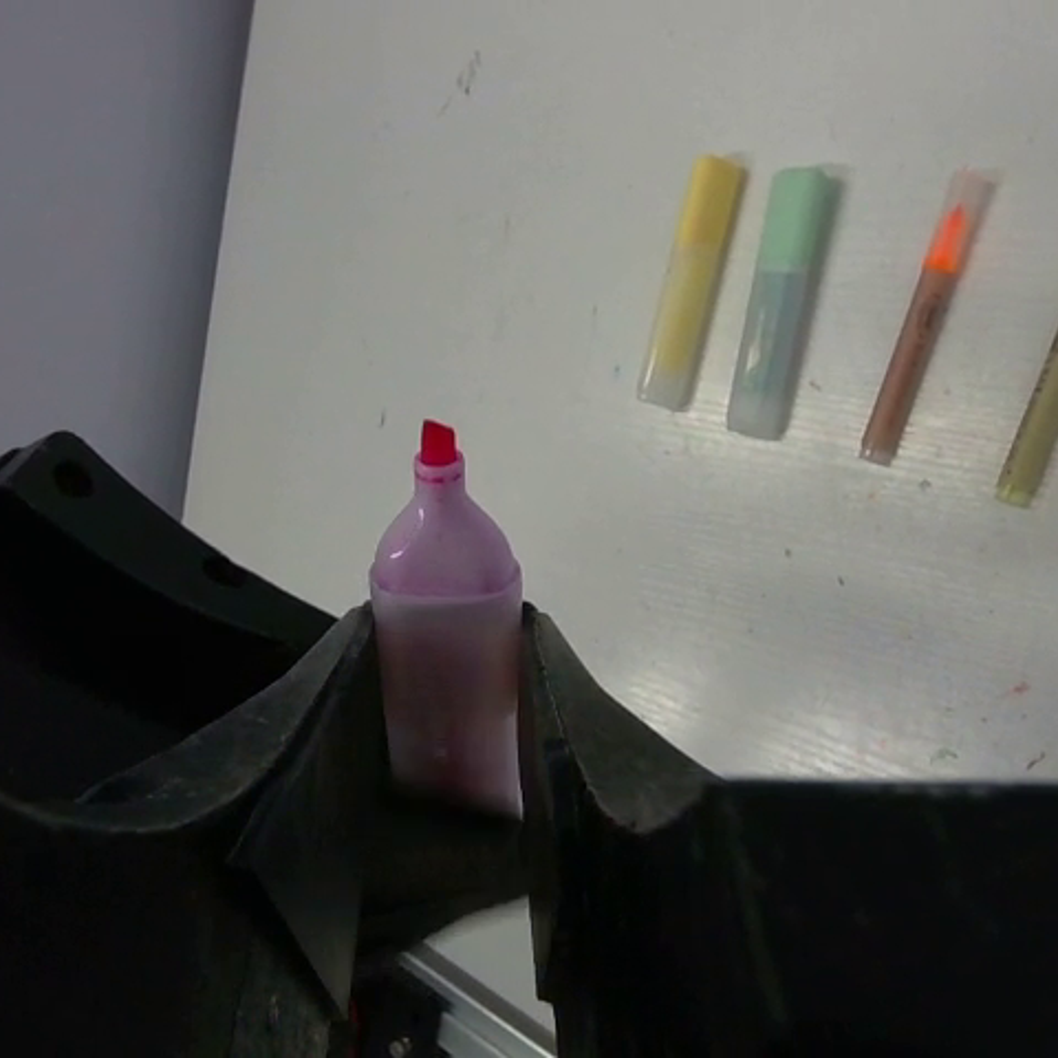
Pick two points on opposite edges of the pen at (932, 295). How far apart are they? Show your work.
Actual span ≈ 12.1 cm
Edges: (876, 461), (975, 173)
Span in the image = √((975 − 876)² + (461 − 173)²) = 305 px
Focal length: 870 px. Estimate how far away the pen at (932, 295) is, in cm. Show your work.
Depth = focal length × actual span / span in the image = 870 × 12.1 / 305 = 34.5 cm
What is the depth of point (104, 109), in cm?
65.4
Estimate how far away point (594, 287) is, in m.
0.463
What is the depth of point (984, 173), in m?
0.345
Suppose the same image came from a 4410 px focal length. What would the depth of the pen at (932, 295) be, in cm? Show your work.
Depth = focal length × actual span / span in the image = 4410 × 12.1 / 305 = 175.0 cm
